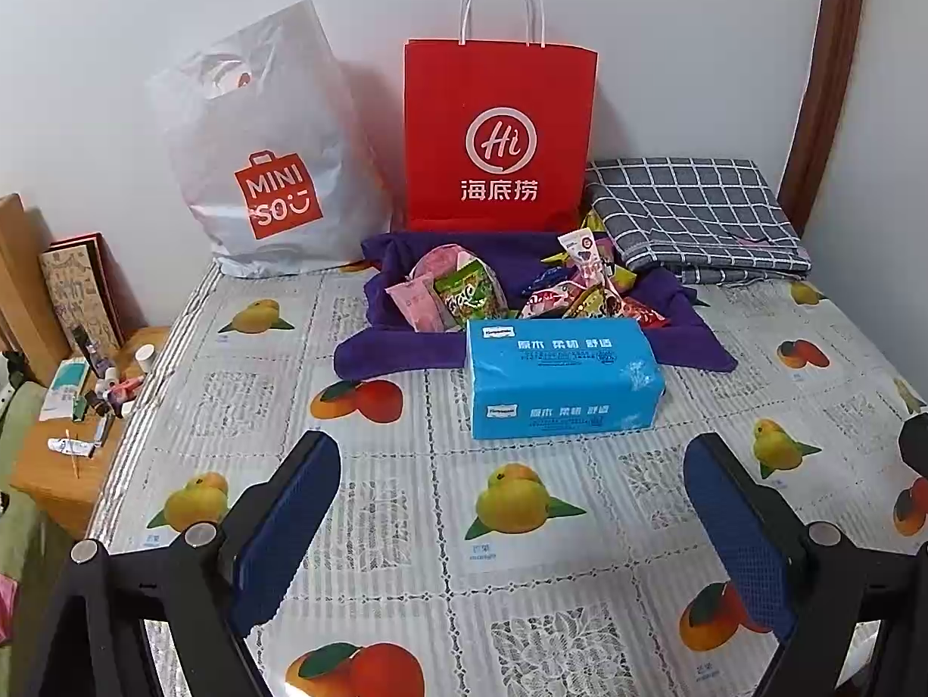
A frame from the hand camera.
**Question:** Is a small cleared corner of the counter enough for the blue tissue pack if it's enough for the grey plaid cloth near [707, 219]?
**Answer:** Yes

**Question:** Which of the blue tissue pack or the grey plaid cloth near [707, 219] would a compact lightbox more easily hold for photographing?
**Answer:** The blue tissue pack

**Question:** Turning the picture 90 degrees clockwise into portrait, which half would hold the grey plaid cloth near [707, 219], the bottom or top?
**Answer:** Bottom

